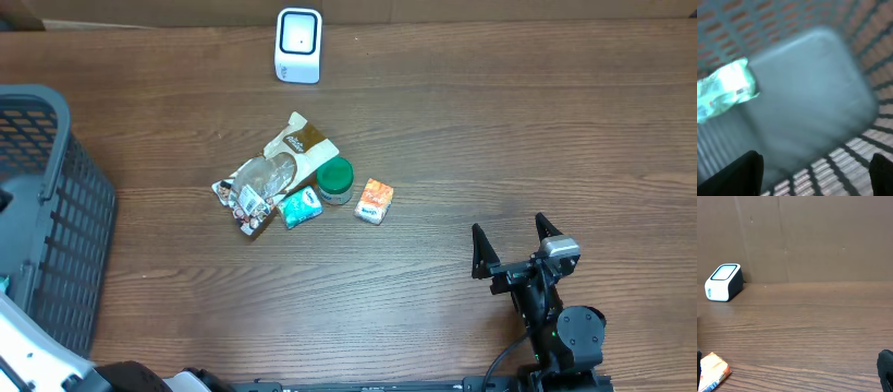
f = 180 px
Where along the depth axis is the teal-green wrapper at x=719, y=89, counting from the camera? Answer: Approximately 32.0 centimetres.
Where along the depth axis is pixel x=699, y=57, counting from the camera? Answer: Approximately 27.9 centimetres.
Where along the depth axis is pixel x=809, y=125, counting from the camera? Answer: Approximately 33.9 centimetres.
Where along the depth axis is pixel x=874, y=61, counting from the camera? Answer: Approximately 28.9 centimetres.
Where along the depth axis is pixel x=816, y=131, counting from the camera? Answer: Approximately 33.8 centimetres.
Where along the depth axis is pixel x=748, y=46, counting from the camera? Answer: Approximately 31.0 centimetres.
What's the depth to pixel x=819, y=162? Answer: Estimated at 30.5 centimetres.
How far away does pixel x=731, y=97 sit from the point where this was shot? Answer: It's roughly 31.5 centimetres from the lens.
